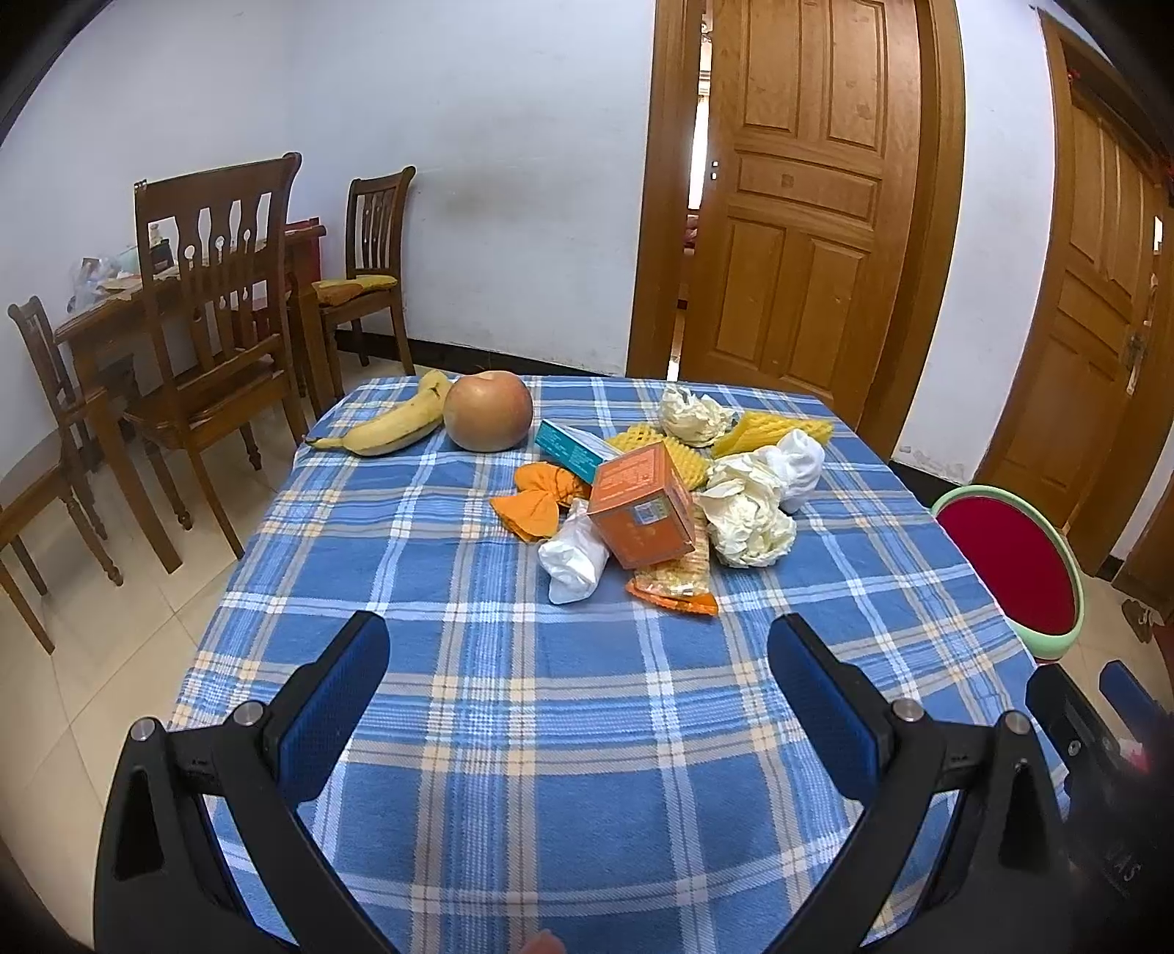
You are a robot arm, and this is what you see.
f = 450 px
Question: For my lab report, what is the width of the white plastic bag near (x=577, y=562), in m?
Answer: Close to 0.04 metres.

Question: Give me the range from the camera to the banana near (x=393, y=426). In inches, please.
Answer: About 14 inches.

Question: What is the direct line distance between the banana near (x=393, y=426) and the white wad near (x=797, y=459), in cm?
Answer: The distance is about 31 centimetres.

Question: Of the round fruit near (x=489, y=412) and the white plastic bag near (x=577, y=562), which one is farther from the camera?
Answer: Looks like the round fruit.

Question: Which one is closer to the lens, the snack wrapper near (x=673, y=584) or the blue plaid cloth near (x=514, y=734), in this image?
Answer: The blue plaid cloth, I think.

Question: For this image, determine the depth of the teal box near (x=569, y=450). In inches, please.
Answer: Approximately 12 inches.

